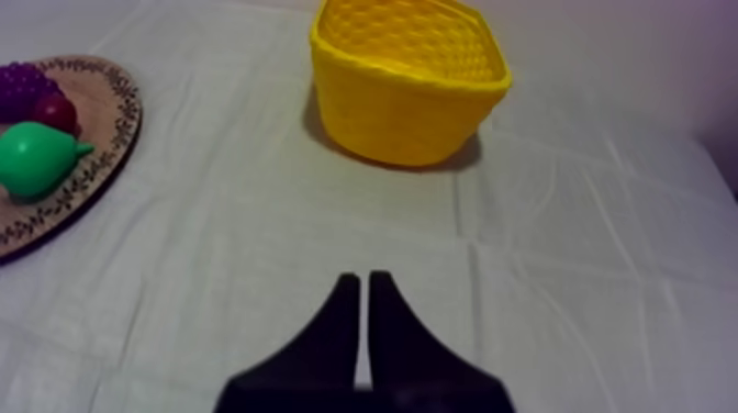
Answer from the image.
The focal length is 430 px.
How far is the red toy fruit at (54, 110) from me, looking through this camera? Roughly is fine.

Roughly 11 inches.

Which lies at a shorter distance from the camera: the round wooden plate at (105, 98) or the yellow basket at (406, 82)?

The yellow basket.

